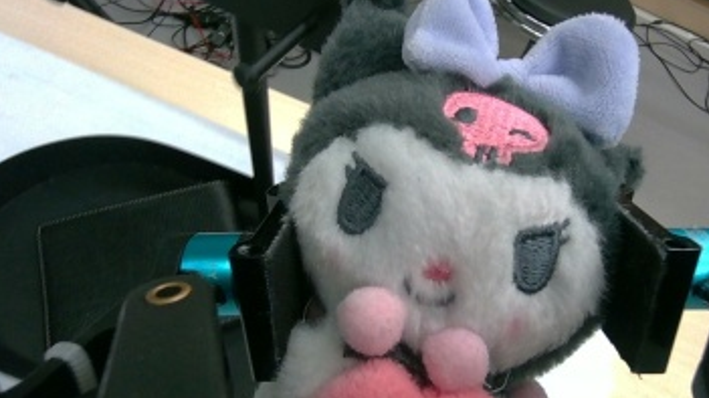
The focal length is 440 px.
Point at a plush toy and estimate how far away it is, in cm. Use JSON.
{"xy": [461, 168], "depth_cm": 7.7}
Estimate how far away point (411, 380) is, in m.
0.074
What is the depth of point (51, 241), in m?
0.256
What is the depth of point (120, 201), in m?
0.293
